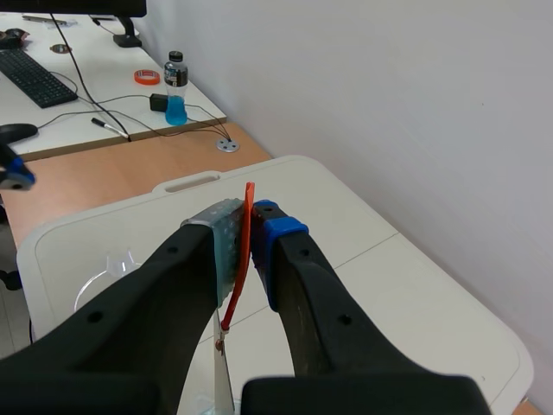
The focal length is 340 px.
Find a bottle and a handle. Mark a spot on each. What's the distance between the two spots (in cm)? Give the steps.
Bottle: pixel (175, 73), depth ~ 97.3 cm
Handle: pixel (188, 181), depth ~ 60.9 cm
Difference across the image ~ 36.8 cm
Depth difference = 97.3 - 60.9 = 36.4 cm
Distance = sqrt(difference across the image**2 + depth difference**2) = sqrt(36.8**2 + 36.4**2) = 51.8 cm
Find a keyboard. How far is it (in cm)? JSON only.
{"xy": [22, 69], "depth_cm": 111.3}
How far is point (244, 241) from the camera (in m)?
0.124
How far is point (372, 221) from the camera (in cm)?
63.1
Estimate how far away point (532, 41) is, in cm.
48.2
